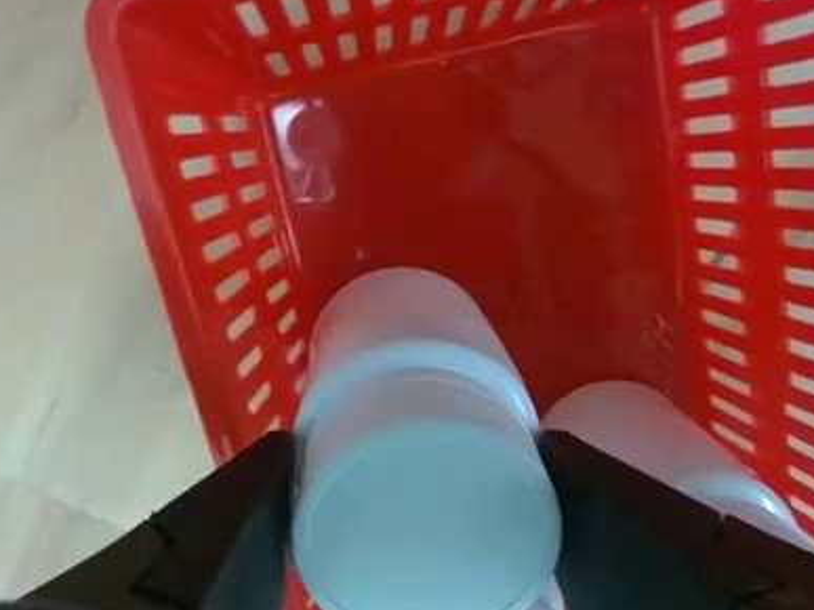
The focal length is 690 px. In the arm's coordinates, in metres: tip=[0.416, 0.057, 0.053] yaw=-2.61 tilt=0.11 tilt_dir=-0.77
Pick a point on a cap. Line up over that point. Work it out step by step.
Cap: pixel (327, 451)
Spot straight below the gripper: (429, 471)
Gap right in the picture ≈ -0.015 m
Gap up in the picture ≈ 0.009 m
Picture right, in the arm's axes = (cos(yaw), sin(yaw)) = (cos(-2.61), sin(-2.61)) = (-0.862, -0.507)
Picture up, in the arm's axes = (-sin(yaw), cos(yaw)) = (0.507, -0.862)
Move = gap right × picture right + gap up × picture up = -0.015 × (-0.862, -0.507) + 0.009 × (0.507, -0.862) = (0.017, 0.000) m
New position = tip + move = (0.416, 0.057) + (0.017, 0.000) = (0.433, 0.057) m
Distance to move = √(0.017² + 0.000²) = 0.017 m
Lined up before the move (within 0.02 m)? 0.017 < 0.02, so yes
